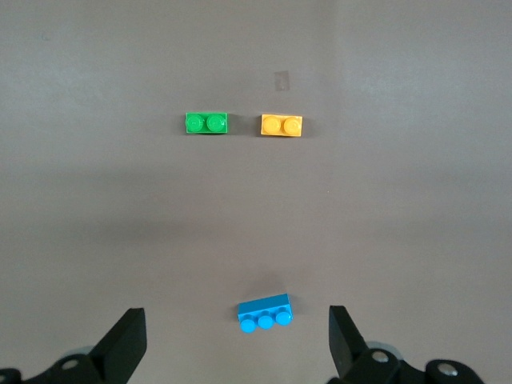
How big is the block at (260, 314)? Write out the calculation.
True size ≈ 9.6 cm
Endpoints: (238, 319), (291, 308)
Size in pixels = √((291 - 238)² + (319 - 308)²) = 54 px
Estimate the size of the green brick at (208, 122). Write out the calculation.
True size ≈ 6.3 cm
Endpoints: (186, 122), (227, 122)
Size in pixels = 227 - 186 = 41 px
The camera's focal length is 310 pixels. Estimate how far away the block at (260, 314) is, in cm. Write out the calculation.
Distance = focal length · true size / size in pixels = 310 · 9.6 / 54 = 55.1 cm
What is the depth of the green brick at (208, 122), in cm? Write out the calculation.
Distance = focal length · true size / size in pixels = 310 · 6.3 / 41 = 47.6 cm
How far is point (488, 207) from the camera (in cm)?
54.9
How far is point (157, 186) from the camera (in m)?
0.532
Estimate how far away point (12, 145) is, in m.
0.511
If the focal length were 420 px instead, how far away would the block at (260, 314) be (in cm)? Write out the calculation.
Distance = focal length · true size / size in pixels = 420 · 9.6 / 54 = 74.7 cm
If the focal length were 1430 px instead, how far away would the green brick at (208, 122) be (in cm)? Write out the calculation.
Distance = focal length · true size / size in pixels = 1430 · 6.3 / 41 = 219.7 cm
